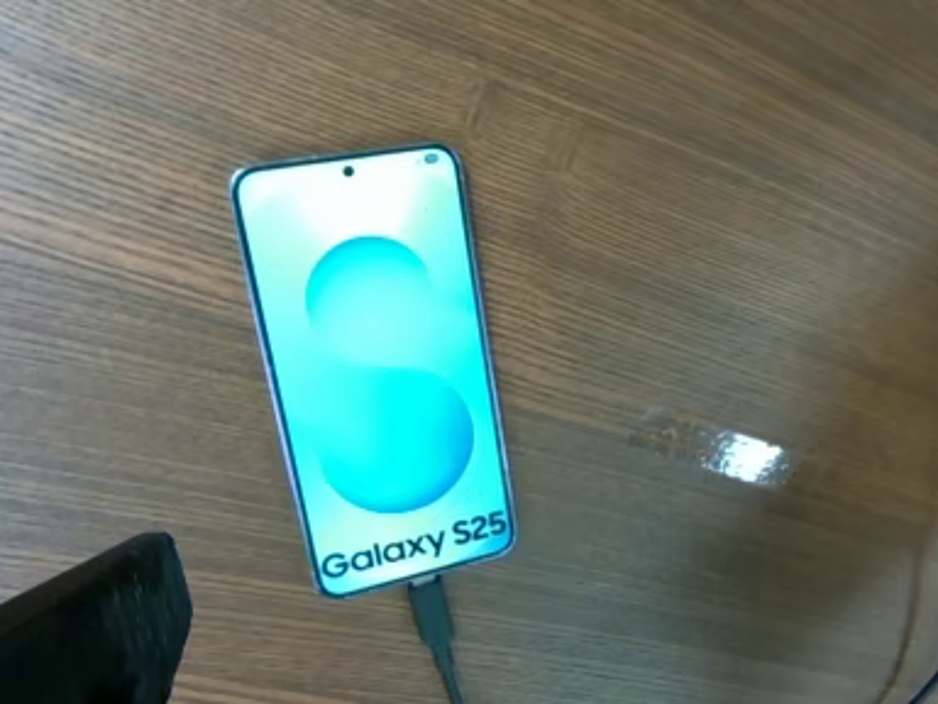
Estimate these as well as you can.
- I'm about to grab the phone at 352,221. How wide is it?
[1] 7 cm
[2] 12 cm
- 1
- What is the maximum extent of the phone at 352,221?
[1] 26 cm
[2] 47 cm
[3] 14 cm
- 3
